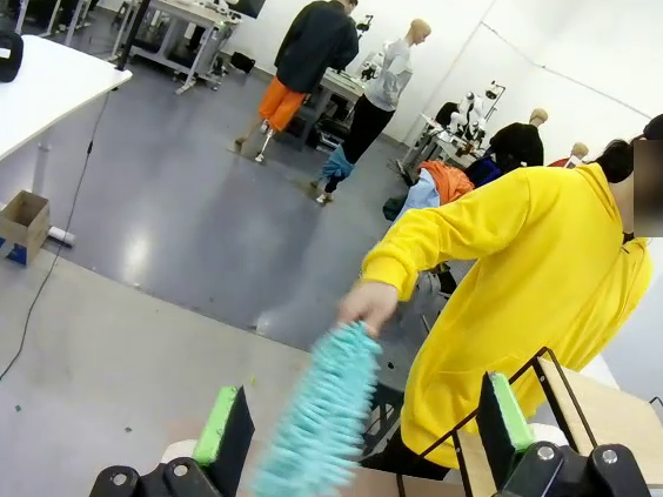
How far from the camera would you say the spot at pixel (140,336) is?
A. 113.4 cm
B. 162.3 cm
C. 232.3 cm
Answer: B. 162.3 cm
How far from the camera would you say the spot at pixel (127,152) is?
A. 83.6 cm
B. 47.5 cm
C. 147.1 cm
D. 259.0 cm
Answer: D. 259.0 cm
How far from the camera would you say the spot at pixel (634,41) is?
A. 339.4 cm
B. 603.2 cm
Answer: A. 339.4 cm
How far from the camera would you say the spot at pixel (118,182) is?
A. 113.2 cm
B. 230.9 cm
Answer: B. 230.9 cm
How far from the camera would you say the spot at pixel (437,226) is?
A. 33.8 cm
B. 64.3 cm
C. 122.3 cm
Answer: B. 64.3 cm
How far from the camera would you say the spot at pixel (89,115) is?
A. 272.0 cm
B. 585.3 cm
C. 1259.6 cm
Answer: A. 272.0 cm
